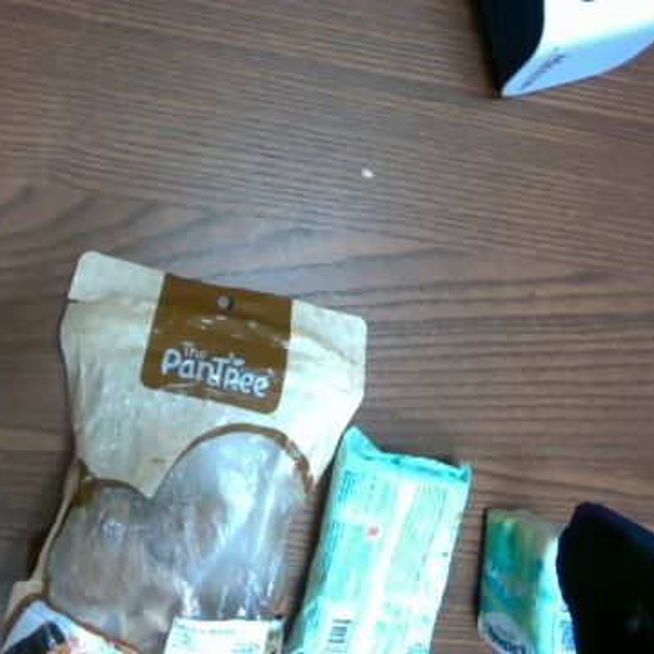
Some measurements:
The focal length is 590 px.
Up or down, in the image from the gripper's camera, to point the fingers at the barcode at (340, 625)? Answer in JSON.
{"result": "down"}
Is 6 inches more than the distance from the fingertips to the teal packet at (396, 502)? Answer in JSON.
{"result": false}
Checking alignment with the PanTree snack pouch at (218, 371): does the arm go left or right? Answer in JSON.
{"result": "left"}
